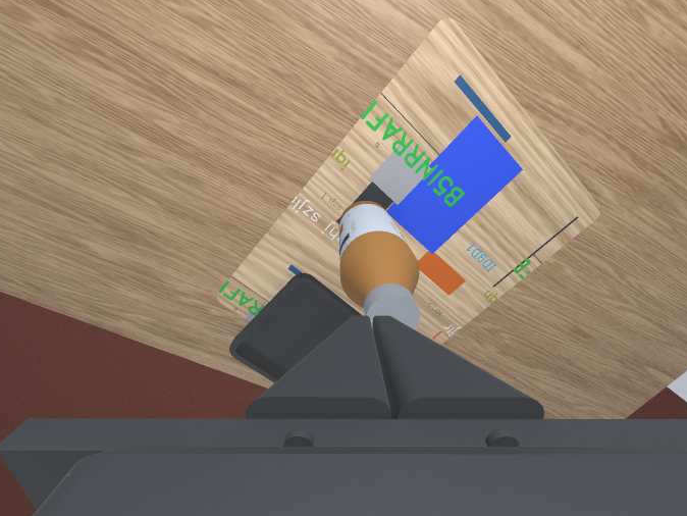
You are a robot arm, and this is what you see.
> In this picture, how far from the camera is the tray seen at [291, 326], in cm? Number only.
36.2
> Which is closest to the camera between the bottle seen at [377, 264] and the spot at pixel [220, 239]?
bottle seen at [377, 264]
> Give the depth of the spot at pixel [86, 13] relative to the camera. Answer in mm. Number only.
239
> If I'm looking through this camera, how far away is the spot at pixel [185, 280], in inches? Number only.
13.3
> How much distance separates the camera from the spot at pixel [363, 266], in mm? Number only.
185
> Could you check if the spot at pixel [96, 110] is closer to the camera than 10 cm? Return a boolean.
False
